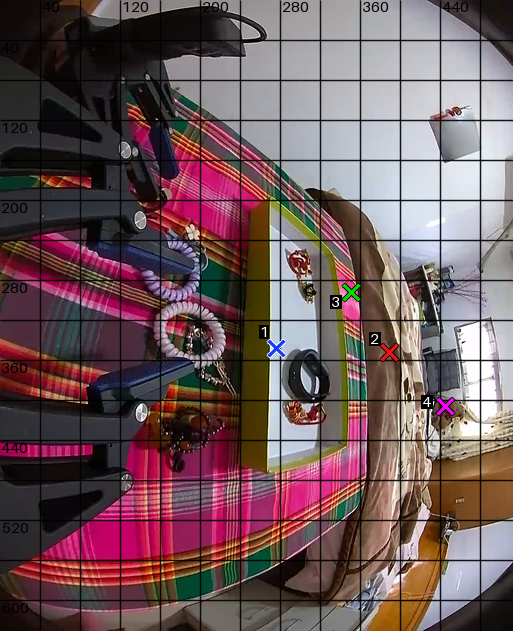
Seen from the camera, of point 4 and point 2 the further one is point 4.
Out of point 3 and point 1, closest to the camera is point 1.
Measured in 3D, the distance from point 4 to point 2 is 209.1cm.
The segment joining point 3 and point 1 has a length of 28.6cm.
